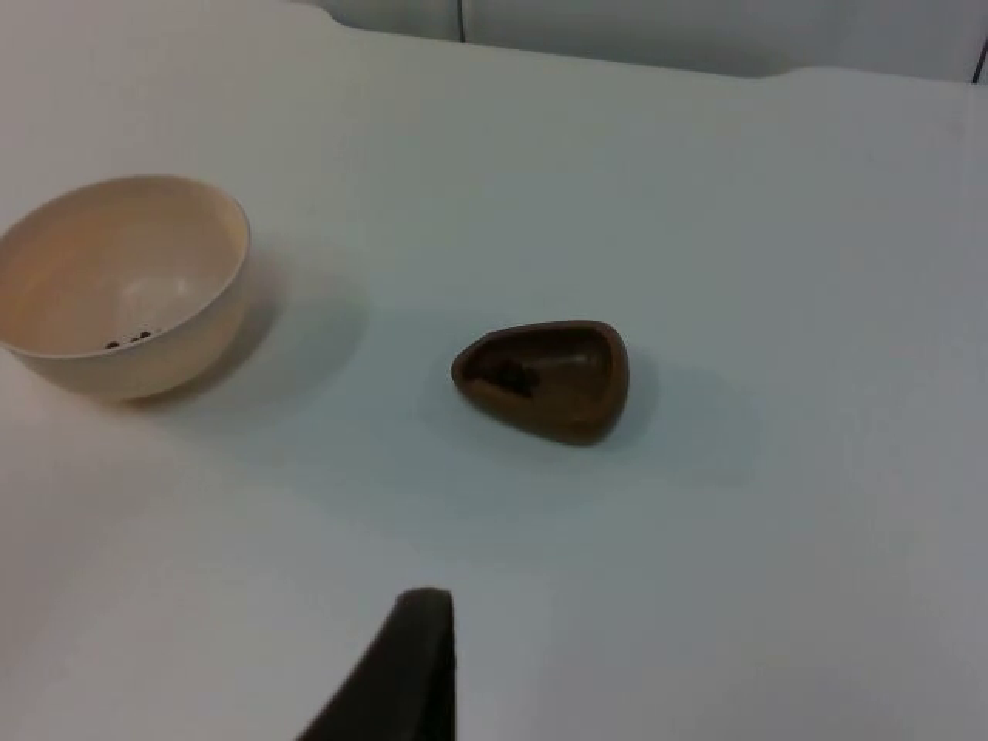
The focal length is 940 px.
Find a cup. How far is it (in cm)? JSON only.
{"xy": [578, 378], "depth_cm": 50.8}
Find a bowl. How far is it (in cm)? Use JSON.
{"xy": [94, 263], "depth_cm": 56.3}
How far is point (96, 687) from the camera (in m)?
0.419
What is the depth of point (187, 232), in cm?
56.7
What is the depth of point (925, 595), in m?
0.425
